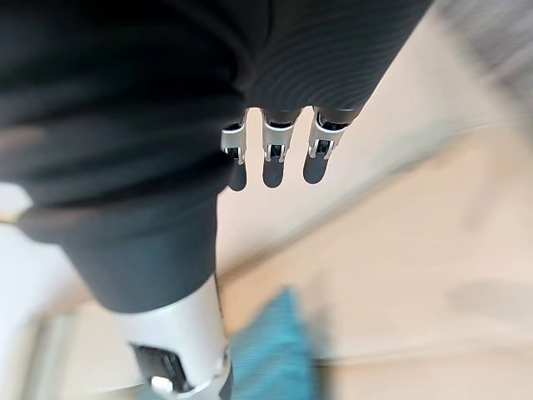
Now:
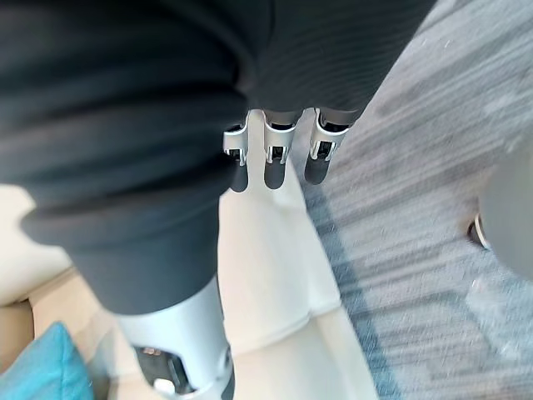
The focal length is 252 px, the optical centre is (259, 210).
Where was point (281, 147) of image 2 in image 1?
on the gripper
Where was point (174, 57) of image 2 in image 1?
on the gripper
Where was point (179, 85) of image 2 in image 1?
on the gripper
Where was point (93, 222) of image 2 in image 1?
on the gripper
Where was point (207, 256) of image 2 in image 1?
on the gripper
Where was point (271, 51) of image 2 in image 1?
on the gripper
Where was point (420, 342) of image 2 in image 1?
out of view
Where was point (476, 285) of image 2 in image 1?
out of view
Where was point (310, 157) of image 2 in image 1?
on the gripper
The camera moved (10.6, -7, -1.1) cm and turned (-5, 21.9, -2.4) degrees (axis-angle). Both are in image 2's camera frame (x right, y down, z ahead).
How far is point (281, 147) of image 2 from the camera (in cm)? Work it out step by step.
In image 1: it moves with the camera, so can't triangulate
Estimated depth ≈ 15.1 cm
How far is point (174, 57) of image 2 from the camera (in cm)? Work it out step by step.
In image 1: it moves with the camera, so can't triangulate
Estimated depth ≈ 4.3 cm
